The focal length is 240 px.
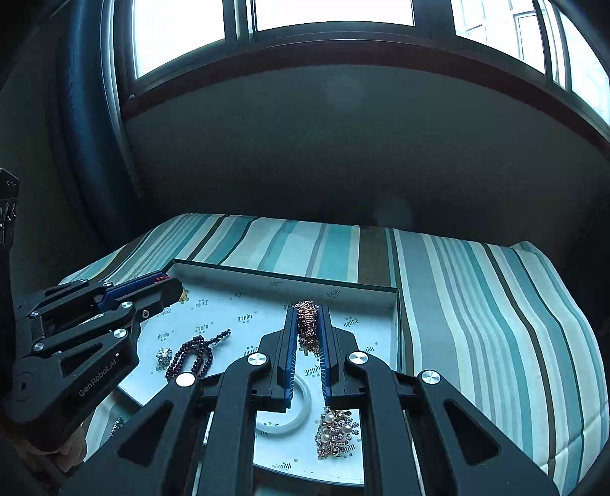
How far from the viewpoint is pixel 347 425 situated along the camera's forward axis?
15.8 centimetres

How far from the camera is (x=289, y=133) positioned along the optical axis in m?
0.56

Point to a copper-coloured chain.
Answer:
(308,324)

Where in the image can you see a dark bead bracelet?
[194, 353]

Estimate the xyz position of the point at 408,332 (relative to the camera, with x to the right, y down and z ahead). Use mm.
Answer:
(117, 90, 252)

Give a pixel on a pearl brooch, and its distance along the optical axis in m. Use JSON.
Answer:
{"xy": [336, 430], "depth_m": 0.160}

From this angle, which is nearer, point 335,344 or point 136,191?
point 335,344

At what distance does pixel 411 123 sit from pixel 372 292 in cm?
46.4

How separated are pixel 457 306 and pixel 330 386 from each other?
0.962 ft

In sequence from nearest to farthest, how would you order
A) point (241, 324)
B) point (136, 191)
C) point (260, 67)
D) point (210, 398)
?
point (210, 398) < point (241, 324) < point (260, 67) < point (136, 191)

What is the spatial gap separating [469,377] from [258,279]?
284mm

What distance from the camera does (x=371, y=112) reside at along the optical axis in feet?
1.59

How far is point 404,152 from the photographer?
1.737 ft

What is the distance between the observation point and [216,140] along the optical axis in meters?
0.61

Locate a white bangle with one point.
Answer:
[301,414]

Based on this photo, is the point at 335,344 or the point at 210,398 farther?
the point at 335,344

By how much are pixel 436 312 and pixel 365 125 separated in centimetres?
46.5

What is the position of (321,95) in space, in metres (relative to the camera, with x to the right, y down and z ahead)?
(0.028, -0.398, 0.480)

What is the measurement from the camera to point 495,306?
0.27 m

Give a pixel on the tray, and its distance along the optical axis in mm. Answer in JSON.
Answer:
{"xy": [282, 276], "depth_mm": 287}

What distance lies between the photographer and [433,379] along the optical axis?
0.206 ft

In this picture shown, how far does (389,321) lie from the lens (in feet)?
0.85
